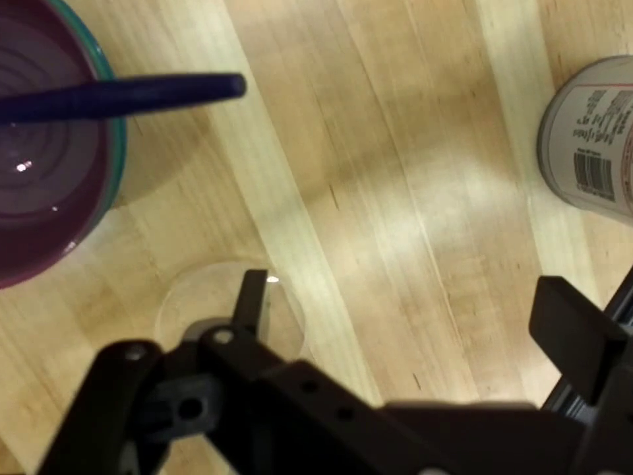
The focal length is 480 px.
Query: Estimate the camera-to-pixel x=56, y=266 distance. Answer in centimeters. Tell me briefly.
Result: Relative to the camera, pixel x=56, y=266 sits at a depth of 24.4 centimeters.
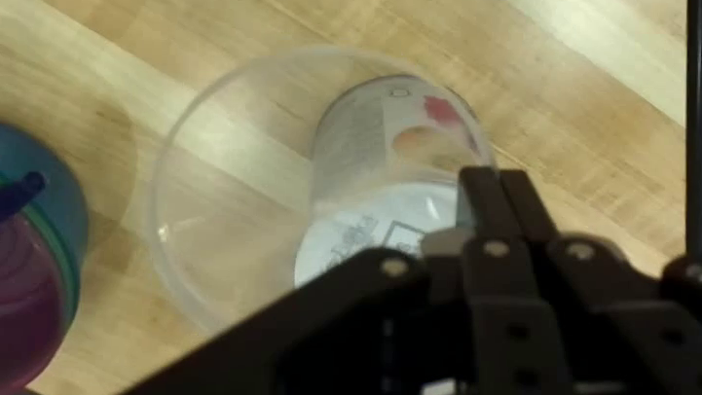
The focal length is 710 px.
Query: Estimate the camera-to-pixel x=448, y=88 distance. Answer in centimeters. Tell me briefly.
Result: Relative to the camera, pixel x=448, y=88 sits at a depth of 29.5 centimeters.
